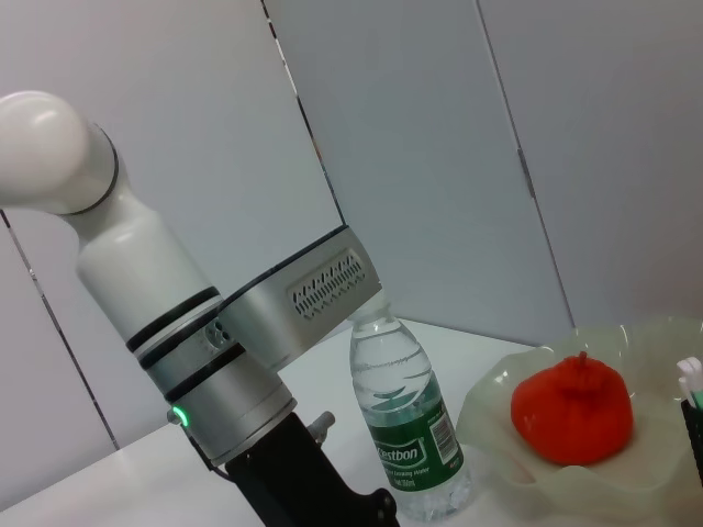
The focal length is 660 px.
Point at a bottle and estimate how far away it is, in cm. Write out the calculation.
Pixel: (397, 387)
Edge pixels: (366, 420), (439, 393)
Apparent span = sqrt((439 - 366)**2 + (420 - 393)**2) = 78 px
Physical span ~ 5.6 cm
Depth = focal length * physical span / apparent span = 660 * 5.6 / 78 = 47.4 cm
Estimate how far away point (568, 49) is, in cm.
51.4
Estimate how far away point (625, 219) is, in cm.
53.8
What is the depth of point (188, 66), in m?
0.872
